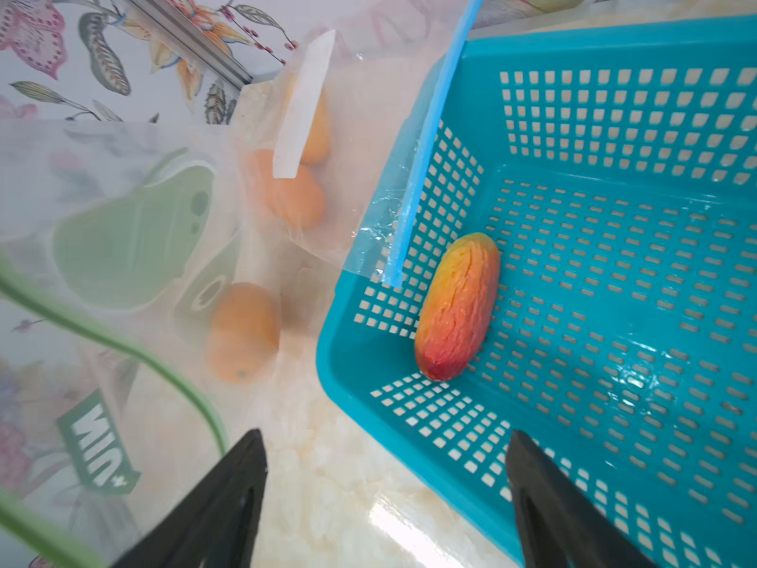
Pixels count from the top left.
Determine the physical width of the mango @ <458, 308>.
a. 53 millimetres
b. 25 millimetres
c. 109 millimetres
d. 12 millimetres
Answer:
a. 53 millimetres
Please estimate the real-world length of the mango @ <458, 308>, taking its longest visible dimension.
a. 118 millimetres
b. 229 millimetres
Answer:
a. 118 millimetres
Which one is more distant from the lens: the blue basket @ <660, 43> or the mango @ <458, 308>?
a. the mango
b. the blue basket
Answer:
a. the mango
What is the distance between the blue basket @ <660, 43> and the mango @ <458, 308>, measured point to point?
a. 119 millimetres
b. 185 millimetres
Answer:
b. 185 millimetres
